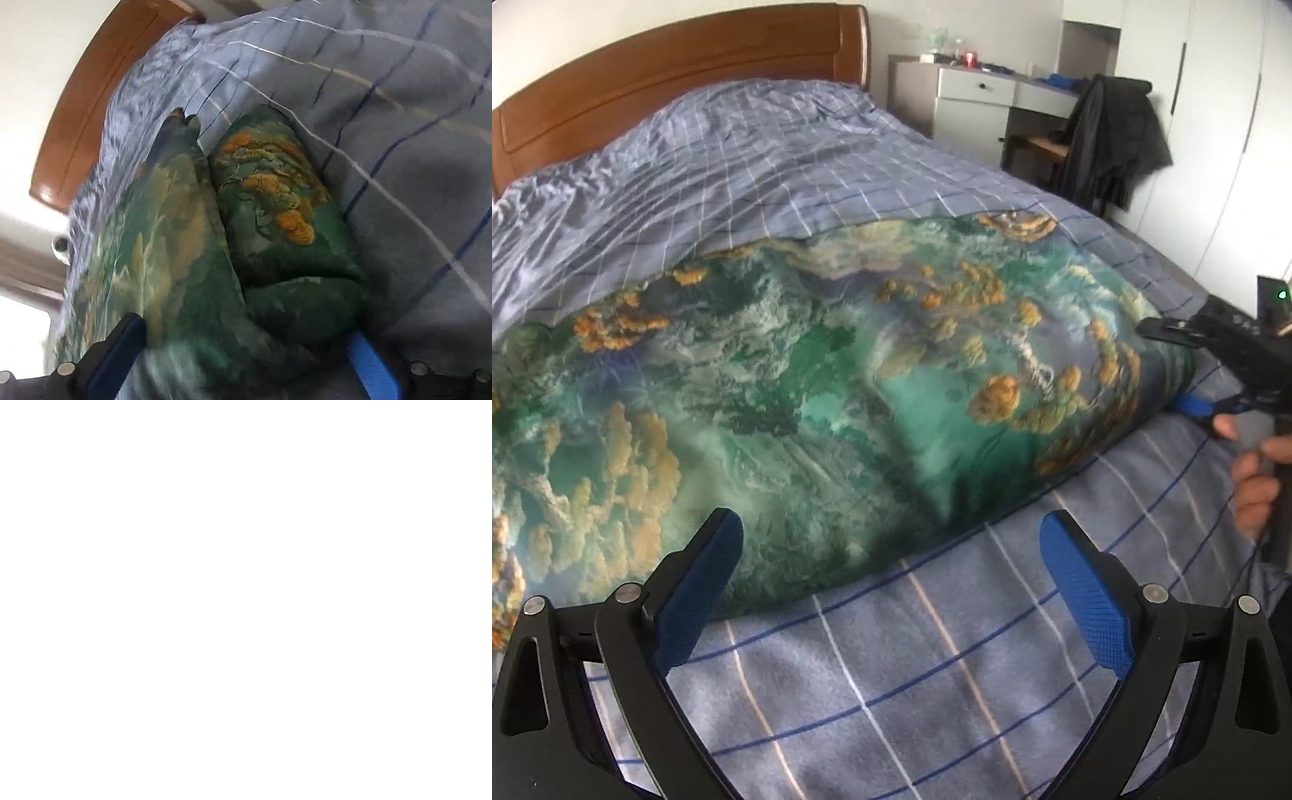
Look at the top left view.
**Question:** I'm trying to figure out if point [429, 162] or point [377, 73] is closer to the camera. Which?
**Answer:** point [429, 162]

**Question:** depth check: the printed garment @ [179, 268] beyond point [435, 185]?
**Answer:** Yes.

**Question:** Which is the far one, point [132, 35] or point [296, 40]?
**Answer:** point [132, 35]

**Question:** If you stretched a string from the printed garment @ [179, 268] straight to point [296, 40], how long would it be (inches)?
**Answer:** 8.1

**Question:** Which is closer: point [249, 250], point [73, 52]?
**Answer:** point [249, 250]

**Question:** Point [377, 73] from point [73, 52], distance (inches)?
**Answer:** 76.3

